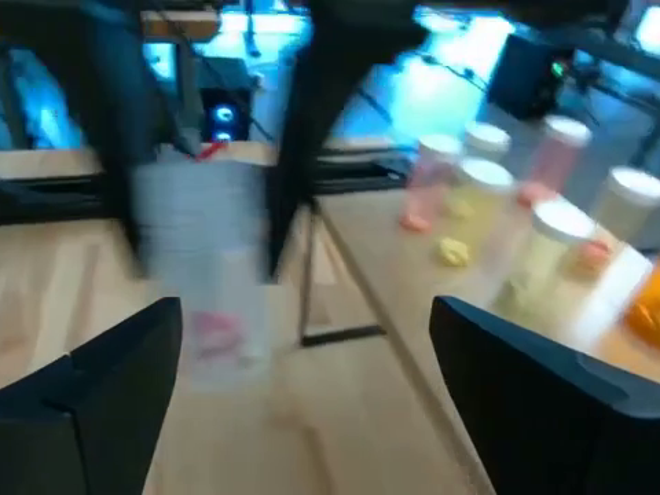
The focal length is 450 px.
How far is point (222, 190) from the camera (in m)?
0.117
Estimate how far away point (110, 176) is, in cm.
11.5
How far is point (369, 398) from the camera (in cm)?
36.1
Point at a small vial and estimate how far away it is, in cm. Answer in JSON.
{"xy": [567, 132], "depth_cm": 29.5}
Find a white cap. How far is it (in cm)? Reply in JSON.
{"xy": [563, 222], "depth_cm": 20.6}
